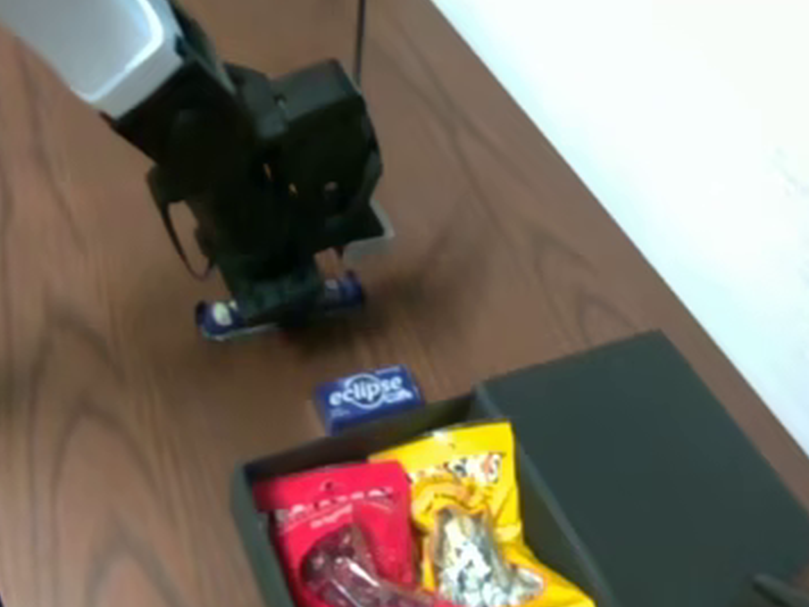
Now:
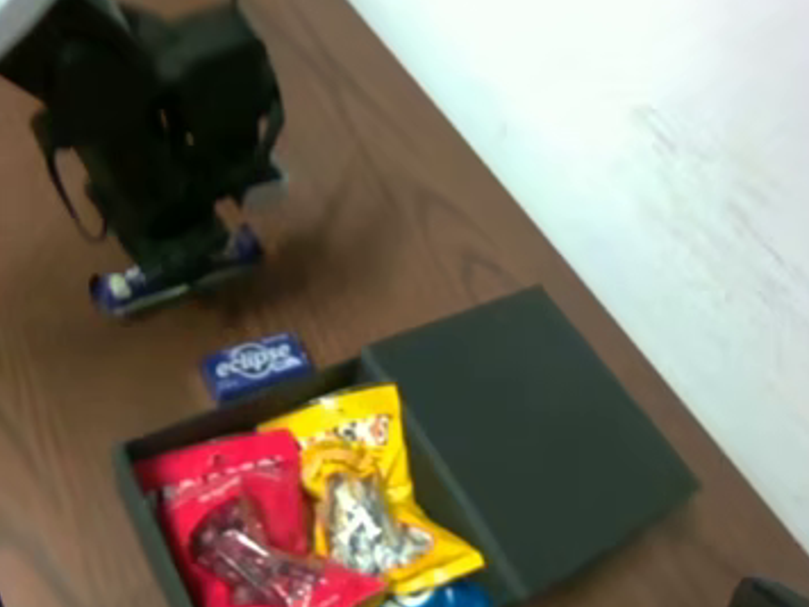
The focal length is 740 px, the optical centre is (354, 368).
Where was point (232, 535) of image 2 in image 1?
[344, 562]
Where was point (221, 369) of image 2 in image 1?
[334, 398]
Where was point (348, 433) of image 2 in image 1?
[459, 468]
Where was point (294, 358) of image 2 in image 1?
[406, 390]
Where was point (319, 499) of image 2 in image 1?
[428, 532]
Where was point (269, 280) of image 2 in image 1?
[377, 315]
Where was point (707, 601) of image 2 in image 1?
out of view
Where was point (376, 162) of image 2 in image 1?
[491, 200]
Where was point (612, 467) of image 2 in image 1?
[736, 521]
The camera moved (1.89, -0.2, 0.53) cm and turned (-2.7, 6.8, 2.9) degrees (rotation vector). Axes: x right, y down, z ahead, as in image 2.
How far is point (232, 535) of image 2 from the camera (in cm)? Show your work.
Same point in image 1: (344, 562)
Lens distortion: small
Without the rotation = (344, 562) rotated by (2.7, -6.8, -2.9) degrees = (265, 529)
Parallax in x = 265 − 232 = 33 px
Pixels from centre = 265 − 354 = -89 px
Depth = (focal length × move right − pixels from centre × move ahead) / parallax = (740 × 1.89 − (-89) × 0.53) / 33 = (1398.6 − (-47.17)) / 33 = 1445.77 / 33 = 43.8 cm
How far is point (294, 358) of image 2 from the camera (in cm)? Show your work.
Same point in image 1: (406, 390)
Lens distortion: small
Without the rotation = (406, 390) rotated by (2.7, -6.8, -2.9) degrees = (318, 355)
Parallax in x = 318 − 294 = 24 px
Pixels from centre = 318 − 354 = -36 px
Depth = (focal length × move right − pixels from centre × move ahead) / parallax = (740 × 1.89 − (-36) × 0.53) / 24 = (1398.6 − (-19.08)) / 24 = 1417.68 / 24 = 59.1 cm
